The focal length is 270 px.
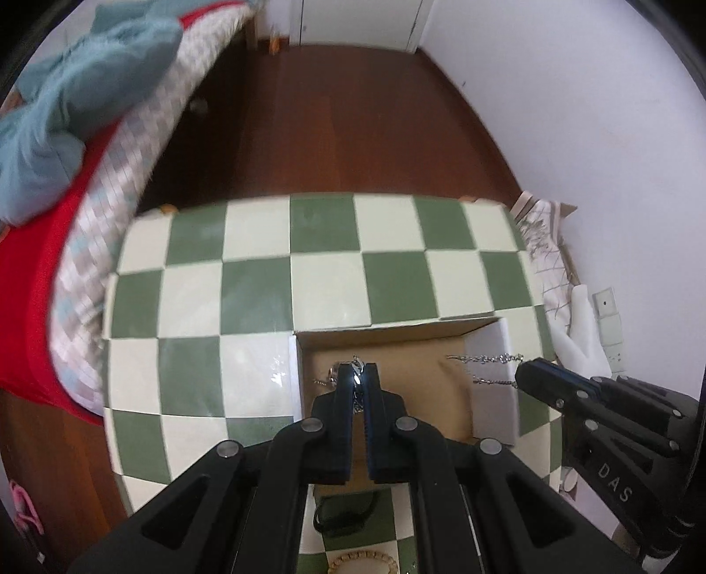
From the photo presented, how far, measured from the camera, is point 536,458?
0.246 metres

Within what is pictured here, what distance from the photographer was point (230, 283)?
257mm

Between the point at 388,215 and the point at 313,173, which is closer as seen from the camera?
the point at 388,215

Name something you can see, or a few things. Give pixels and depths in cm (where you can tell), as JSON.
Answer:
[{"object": "open cardboard box", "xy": [490, 349], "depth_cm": 22.7}, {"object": "black band", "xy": [344, 515]}, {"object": "bead bracelet", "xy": [362, 563]}]

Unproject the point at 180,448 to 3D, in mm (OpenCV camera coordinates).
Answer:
(-173, 148, 197)

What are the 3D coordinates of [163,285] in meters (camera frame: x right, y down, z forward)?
(-0.210, -0.015, 0.242)

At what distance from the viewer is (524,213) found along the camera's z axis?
586 millimetres

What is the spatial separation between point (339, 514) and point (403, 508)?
65 millimetres

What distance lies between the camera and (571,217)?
0.667 m

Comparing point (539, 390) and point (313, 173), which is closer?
point (539, 390)

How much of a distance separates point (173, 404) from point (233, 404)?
6.8 cm

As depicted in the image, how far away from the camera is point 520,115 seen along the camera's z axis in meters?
0.777

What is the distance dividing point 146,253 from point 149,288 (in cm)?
4.8

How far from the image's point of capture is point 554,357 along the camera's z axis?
291 mm

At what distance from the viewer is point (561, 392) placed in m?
0.105

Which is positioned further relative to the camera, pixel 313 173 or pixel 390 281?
pixel 313 173

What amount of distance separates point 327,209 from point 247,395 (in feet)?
0.709

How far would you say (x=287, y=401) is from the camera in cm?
23.3
